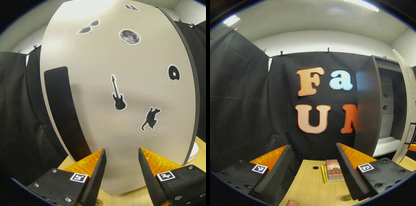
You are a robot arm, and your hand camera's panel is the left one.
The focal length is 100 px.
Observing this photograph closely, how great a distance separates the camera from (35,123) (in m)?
0.732

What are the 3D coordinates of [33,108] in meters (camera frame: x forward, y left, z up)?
(0.750, 0.632, -0.049)

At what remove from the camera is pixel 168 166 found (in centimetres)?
7.0

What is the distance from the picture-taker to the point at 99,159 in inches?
4.37

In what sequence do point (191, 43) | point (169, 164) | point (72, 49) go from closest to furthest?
point (169, 164)
point (72, 49)
point (191, 43)

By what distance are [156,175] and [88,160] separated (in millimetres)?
84

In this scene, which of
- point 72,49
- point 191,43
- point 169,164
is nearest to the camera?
point 169,164

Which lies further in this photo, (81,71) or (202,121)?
(202,121)

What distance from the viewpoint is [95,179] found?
0.071m

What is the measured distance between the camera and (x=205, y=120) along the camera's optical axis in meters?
0.541

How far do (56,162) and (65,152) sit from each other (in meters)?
0.161

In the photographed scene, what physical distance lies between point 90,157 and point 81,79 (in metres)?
0.120

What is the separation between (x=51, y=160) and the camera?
2.315 feet

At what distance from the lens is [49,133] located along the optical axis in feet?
2.635

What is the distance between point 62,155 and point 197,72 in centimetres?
151.2

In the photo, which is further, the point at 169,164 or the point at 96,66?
the point at 96,66

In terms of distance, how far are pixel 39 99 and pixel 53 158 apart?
2.023 ft

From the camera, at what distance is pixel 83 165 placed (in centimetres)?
9.6

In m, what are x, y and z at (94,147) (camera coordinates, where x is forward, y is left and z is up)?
(0.148, 0.017, -0.081)

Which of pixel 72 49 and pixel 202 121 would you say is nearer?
pixel 72 49

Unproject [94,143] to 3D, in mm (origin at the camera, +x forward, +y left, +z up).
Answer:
(147, 16, -73)

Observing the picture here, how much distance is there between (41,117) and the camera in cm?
77.8

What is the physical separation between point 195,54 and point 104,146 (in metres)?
1.020
